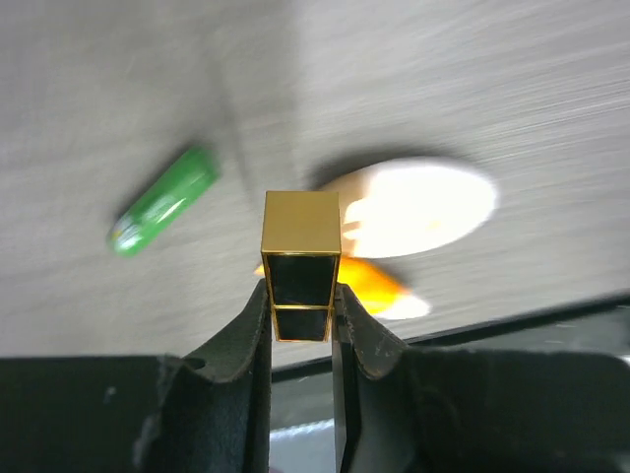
Between the surface at 579,339 and the surface at 301,86, the distance is 0.402 meters.
Straight-line distance, the surface at 439,261 to the surface at 528,311: 0.136 meters.
In the real scene, the surface at 250,205 and the surface at 522,21 are separated by 0.155 meters, point to point.
Of the surface at 528,311 and the surface at 250,205, the more remote from the camera is the surface at 528,311.
